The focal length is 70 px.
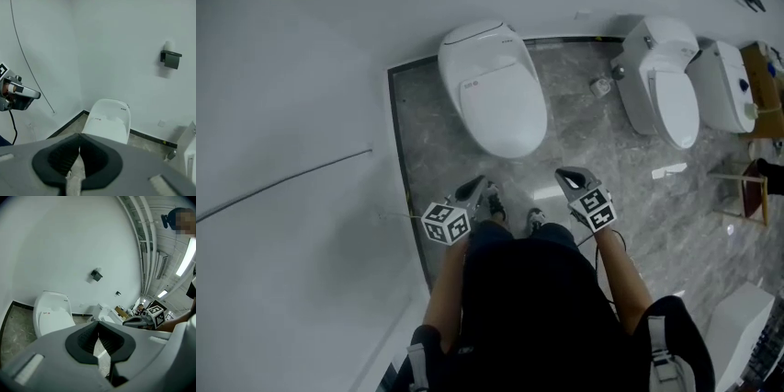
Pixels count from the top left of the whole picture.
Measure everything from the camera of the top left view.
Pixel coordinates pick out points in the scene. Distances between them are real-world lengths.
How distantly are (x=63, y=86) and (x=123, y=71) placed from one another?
0.793 metres

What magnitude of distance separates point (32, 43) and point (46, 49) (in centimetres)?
17.4

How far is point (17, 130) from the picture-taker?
0.451 m

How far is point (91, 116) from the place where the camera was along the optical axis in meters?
0.766

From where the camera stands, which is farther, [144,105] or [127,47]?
[144,105]

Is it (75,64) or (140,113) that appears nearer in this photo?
(140,113)

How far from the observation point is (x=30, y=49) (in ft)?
1.502

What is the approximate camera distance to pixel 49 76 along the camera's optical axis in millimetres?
727

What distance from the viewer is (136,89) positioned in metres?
0.838

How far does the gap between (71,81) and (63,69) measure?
23.0 centimetres

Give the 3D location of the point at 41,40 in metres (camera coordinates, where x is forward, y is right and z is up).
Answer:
(0.528, -0.581, 0.656)

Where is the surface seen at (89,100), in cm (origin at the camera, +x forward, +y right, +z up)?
(125.6, -14.3, -4.6)

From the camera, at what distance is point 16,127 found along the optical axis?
1.467 ft

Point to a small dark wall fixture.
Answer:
(171, 58)

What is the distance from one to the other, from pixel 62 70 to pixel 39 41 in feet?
1.517

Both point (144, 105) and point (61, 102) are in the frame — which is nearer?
point (144, 105)

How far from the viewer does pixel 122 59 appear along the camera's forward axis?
2.526 ft

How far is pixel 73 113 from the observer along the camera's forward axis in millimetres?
1239
